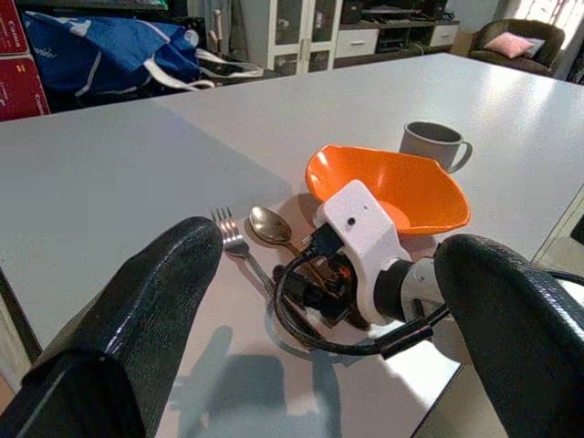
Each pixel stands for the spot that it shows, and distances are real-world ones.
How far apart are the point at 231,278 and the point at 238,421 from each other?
0.132 m

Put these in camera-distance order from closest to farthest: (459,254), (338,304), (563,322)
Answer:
(563,322) → (459,254) → (338,304)

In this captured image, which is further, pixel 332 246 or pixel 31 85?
pixel 31 85

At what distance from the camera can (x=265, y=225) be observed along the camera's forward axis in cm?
41.6

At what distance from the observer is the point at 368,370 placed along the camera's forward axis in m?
0.288

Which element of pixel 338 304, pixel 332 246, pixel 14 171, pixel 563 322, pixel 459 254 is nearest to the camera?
pixel 563 322

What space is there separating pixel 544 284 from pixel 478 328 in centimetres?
2.0

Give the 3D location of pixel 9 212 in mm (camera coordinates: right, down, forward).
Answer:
(-313, -9, 401)

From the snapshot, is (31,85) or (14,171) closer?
(14,171)

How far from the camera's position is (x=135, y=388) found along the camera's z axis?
0.203ft

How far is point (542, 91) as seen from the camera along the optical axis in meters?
1.085

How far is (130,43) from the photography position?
752 mm

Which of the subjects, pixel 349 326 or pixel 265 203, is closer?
pixel 349 326

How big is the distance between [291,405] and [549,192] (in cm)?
53.0

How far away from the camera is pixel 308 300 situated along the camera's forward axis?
32.1cm

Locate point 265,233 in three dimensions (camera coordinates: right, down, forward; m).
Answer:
(-0.032, 0.015, 0.407)

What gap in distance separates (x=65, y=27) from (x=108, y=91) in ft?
0.421

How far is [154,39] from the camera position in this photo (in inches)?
31.43

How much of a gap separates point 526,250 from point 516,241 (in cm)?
1.7

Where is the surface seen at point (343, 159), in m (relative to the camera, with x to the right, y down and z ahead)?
(0.063, -0.079, 0.483)

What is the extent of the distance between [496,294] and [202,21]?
46.05 inches

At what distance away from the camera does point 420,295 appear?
24.7 cm

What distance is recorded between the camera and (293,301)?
0.331 m
